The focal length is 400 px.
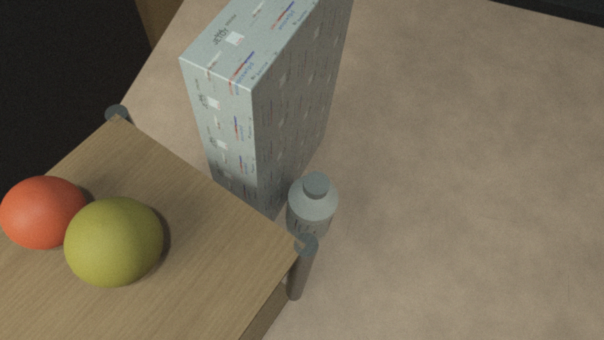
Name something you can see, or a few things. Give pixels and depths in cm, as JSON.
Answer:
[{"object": "ball", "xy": [113, 242], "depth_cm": 26.8}, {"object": "bottle", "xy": [311, 205], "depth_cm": 46.5}, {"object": "box", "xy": [265, 92], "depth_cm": 28.9}]

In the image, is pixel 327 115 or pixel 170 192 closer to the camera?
pixel 170 192

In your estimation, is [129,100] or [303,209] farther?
[129,100]

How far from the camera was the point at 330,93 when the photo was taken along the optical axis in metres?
0.521

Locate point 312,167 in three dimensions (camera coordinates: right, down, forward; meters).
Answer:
(0.016, -0.004, 0.611)

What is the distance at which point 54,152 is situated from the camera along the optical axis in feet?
3.131

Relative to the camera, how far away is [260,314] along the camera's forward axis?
1.639ft

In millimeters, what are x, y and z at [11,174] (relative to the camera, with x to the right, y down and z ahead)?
(-607, 9, 842)

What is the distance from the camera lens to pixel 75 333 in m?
0.298

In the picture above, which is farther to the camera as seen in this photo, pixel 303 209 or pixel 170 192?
pixel 303 209

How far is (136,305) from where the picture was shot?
31.0 cm

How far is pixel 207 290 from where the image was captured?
0.319 metres

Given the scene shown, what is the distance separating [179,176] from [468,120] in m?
0.504

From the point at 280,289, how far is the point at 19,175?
690 millimetres

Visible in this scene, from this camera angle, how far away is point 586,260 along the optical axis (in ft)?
1.874

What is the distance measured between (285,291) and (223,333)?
0.215m

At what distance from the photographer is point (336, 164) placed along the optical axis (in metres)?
0.616

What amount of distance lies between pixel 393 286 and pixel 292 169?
205 mm
